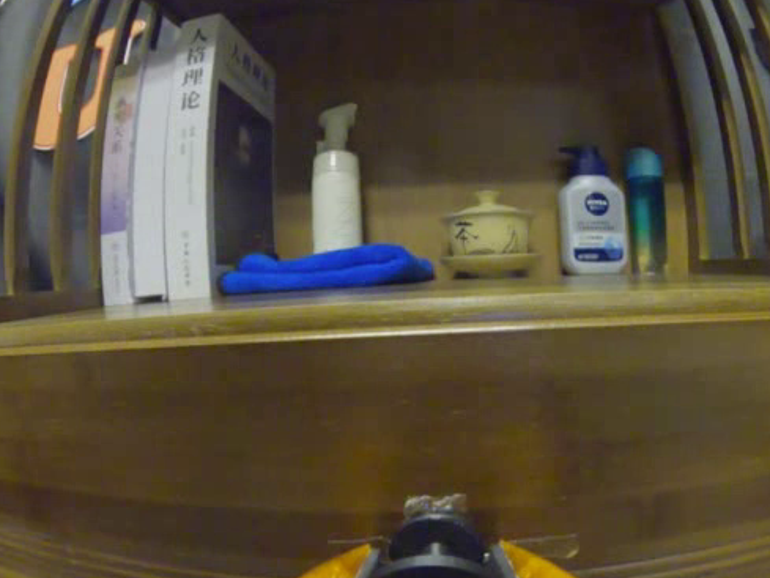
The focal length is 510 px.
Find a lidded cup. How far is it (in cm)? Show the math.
Position in the image: (487, 232)
Opposite edges: (447, 234), (529, 234)
Apparent span = 529 - 447 = 82 px
True span ≈ 6.9 cm
Depth = focal length × true span / apparent span = 510 × 6.9 / 82 = 42.9 cm
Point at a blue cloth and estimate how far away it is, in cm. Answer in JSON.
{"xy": [326, 268], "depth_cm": 35.2}
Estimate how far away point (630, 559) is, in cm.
15.2
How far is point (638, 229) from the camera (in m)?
0.454
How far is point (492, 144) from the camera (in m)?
0.463
